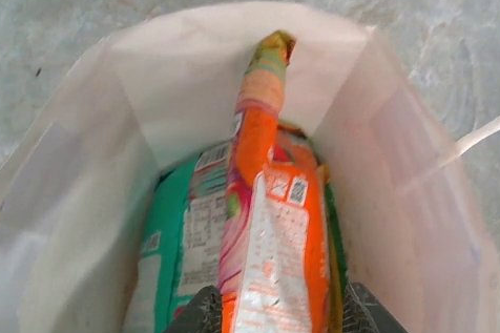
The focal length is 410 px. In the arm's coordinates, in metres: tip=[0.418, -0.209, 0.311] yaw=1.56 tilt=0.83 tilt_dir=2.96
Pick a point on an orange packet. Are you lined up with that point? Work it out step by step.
Orange packet: at (273, 256)
Spot straight below the gripper: (244, 306)
Offset right in the picture ≈ 0.015 m
Offset up in the picture ≈ 0.022 m
Picture right, in the arm's axes = (cos(yaw), sin(yaw)) = (cos(1.56), sin(1.56)) = (0.011, 1.000)
Picture up, in the arm's axes = (-sin(yaw), cos(yaw)) = (-1.000, 0.011)
Move = offset right * picture right + offset up * picture up = 0.015 * (0.011, 1.000) + 0.022 * (-1.000, 0.011) = (-0.022, 0.015) m
New position = tip + move = (0.418, -0.209) + (-0.022, 0.015) = (0.396, -0.194) m
Length of the move = sqrt((-0.022)^2 + 0.015^2) = 0.027 m
Lined up (within 0.02 m)? 0.027 >= 0.02, so no
